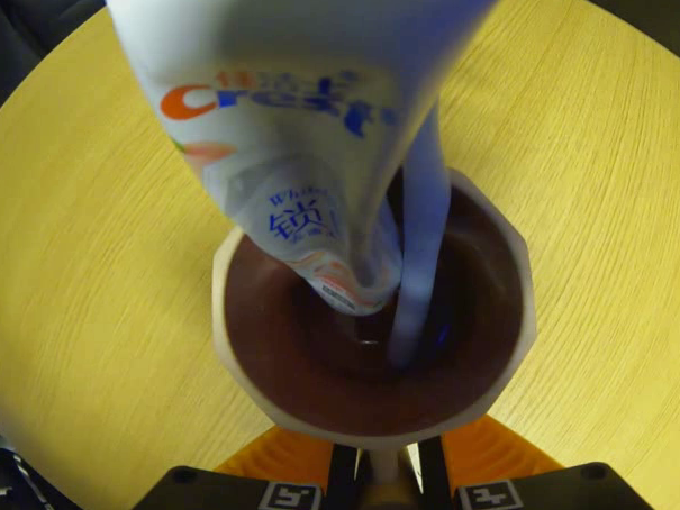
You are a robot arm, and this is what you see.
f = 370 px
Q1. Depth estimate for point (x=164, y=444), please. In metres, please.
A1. Around 0.179 m.

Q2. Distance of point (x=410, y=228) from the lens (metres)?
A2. I'd say 0.087 m.

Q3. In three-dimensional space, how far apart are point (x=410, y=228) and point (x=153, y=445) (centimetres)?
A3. ~22.4 cm

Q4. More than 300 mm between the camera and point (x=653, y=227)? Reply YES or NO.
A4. NO.

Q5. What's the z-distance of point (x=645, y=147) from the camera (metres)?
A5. The camera is 0.173 m from point (x=645, y=147).

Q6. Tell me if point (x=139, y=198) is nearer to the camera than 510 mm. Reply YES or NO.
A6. YES.

